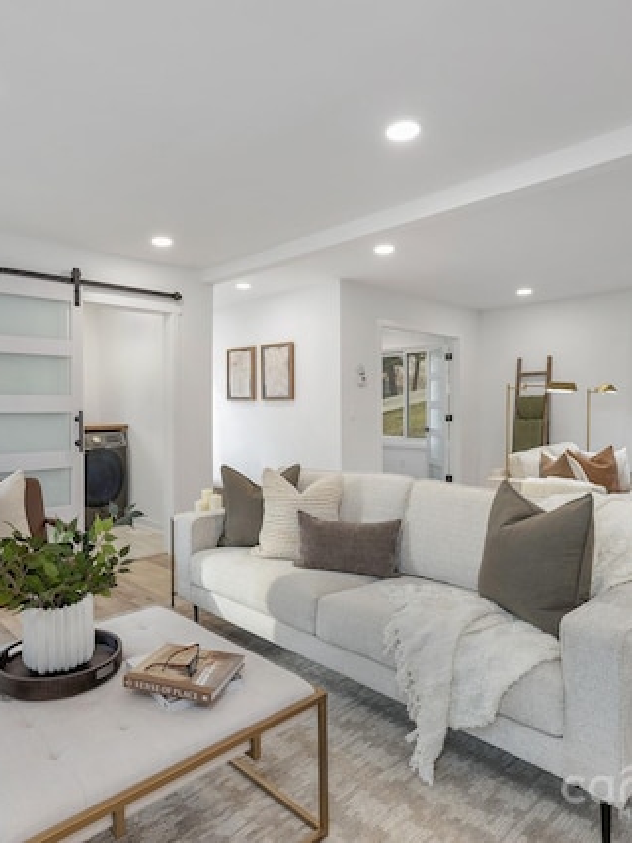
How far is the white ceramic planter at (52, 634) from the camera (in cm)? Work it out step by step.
Endpoints: (93, 596), (27, 669)
Actual span ≈ 27.7 cm
Apparent span = √((93 - 27)² + (669 - 596)²) = 98 px
Focal length ≈ 560 px
Distance = focal length × actual span / apparent span = 560 × 27.7 / 98 = 158.3 cm
